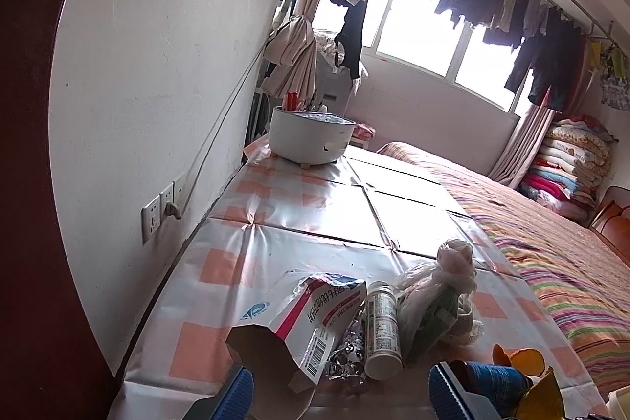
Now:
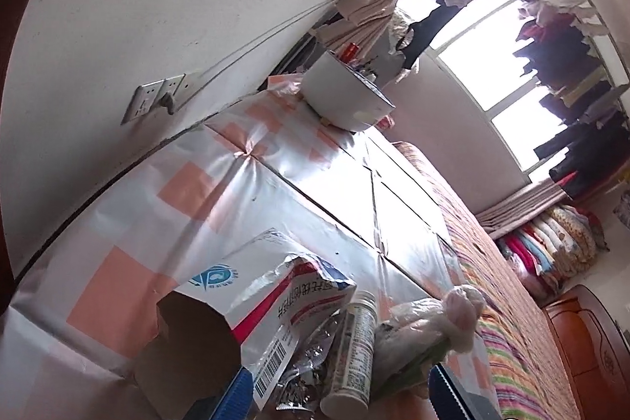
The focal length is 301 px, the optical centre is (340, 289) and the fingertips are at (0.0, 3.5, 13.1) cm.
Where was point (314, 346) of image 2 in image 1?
[350, 334]
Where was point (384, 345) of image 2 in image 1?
[402, 313]
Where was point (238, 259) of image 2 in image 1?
[268, 295]
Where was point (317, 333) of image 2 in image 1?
[351, 326]
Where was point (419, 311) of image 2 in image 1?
[413, 274]
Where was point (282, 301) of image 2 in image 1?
[308, 310]
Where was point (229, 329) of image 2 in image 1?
[274, 334]
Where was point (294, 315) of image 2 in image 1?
[325, 319]
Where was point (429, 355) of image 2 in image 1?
[439, 305]
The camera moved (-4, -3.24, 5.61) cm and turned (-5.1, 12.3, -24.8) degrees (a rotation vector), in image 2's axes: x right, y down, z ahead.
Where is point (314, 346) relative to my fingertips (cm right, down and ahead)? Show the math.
Match in image 1: (350, 334)
Lens distortion: small
Corrected for the turn = (350, 334) rotated by (5.1, -12.3, 24.8) degrees = (272, 294)
Parallax in y = 294 - 346 = -52 px
Pixels from centre = 294 - 289 = 5 px
Depth = (focal length * move down - pixels from centre * move ahead) / parallax = (301 * (-3.24) - 5 * 5.61) / (-52) = (-975.24 - 28.05) / (-52) = -1003.29 / (-52) = 19.3 cm
Right of the camera = (x - centre x) * depth / focal length = (314 - 340) * 19.3 / 301 = -1.7 cm
Down from the camera = (y - centre y) * depth / focal length = (346 - 289) * 19.3 / 301 = 3.7 cm
Offset = (right, down, depth) - fingertips = (-1.7, 3.7, 19.3) - (0.0, 3.5, 13.1) = (-1.7, 0.2, 6.2) cm
If I closed now, would that point be between the fingertips? no
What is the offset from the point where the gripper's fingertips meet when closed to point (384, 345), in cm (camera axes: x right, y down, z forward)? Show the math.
Match in image 1: (402, 313)
Lens distortion: small
Corrected for the turn = (402, 313) rotated by (5.1, -12.3, 24.8) degrees = (329, 296)
Parallax in x = 329 - 384 = -55 px
Pixels from centre = 329 - 340 = -11 px
Depth = (focal length * move right - pixels from centre * move ahead) / parallax = (301 * (-4) - (-11) * 5.61) / (-55) = (-1204 - (-61.71)) / (-55) = -1142.29 / (-55) = 20.8 cm
Right of the camera: about 3.0 cm
Down from the camera: about 4.0 cm
Offset = (right, down, depth) - fingertips = (3.0, 4.0, 20.8) - (0.0, 3.5, 13.1) = (3.0, 0.5, 7.7) cm
If I closed now, would that point be between the fingertips? no
